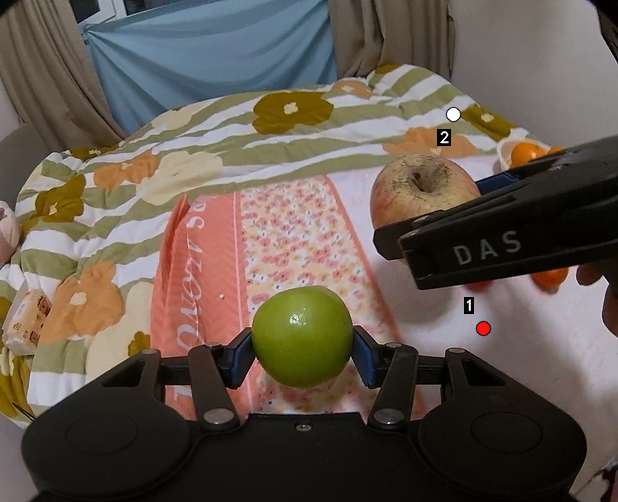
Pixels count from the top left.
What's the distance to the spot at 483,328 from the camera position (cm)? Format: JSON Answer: {"answer_cm": 19.2}
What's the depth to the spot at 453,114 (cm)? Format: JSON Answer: {"answer_cm": 74.6}
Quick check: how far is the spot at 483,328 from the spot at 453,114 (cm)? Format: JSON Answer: {"answer_cm": 84.8}
